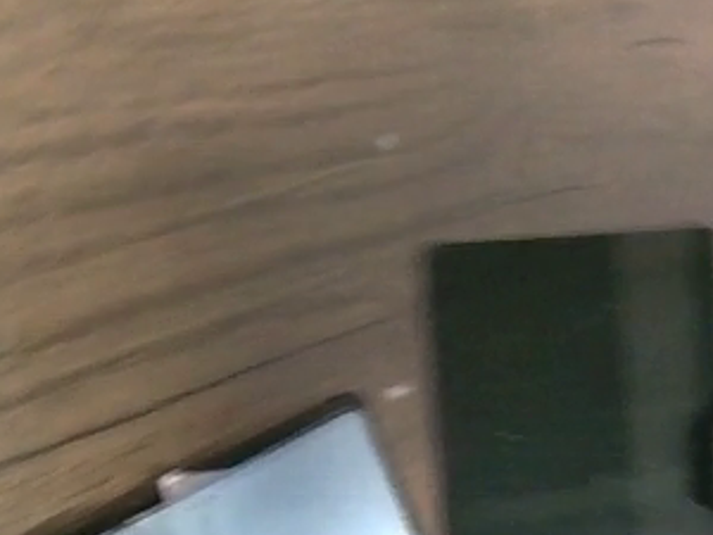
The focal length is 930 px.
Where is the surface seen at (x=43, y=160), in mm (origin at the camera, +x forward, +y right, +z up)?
(199, -66, 22)

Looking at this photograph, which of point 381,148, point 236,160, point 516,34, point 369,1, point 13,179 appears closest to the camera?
point 13,179

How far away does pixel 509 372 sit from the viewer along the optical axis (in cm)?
15.6

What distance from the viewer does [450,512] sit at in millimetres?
153

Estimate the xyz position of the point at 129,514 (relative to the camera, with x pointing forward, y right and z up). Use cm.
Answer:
(18.3, -4.6, -5.0)

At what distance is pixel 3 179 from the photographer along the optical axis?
191mm

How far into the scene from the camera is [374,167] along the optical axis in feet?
0.913

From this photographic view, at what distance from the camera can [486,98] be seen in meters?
0.337

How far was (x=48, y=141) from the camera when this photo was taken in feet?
0.662

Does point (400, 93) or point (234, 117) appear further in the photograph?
point (400, 93)

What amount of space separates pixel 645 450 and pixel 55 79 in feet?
0.477

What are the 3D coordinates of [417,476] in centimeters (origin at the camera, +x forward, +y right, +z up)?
(24.7, 1.6, -5.6)

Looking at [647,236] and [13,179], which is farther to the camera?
[13,179]

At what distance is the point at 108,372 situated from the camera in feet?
0.629

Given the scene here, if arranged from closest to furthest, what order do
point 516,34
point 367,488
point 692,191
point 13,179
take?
point 13,179 → point 367,488 → point 516,34 → point 692,191

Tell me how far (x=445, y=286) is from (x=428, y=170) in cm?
14.6

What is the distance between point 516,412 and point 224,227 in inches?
3.95

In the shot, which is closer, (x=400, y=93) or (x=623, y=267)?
(x=623, y=267)

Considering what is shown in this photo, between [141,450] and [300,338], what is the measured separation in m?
0.057

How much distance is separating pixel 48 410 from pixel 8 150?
2.15 inches

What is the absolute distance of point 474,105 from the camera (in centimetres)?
32.9

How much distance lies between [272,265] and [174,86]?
4.9 cm

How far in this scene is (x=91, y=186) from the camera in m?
0.205
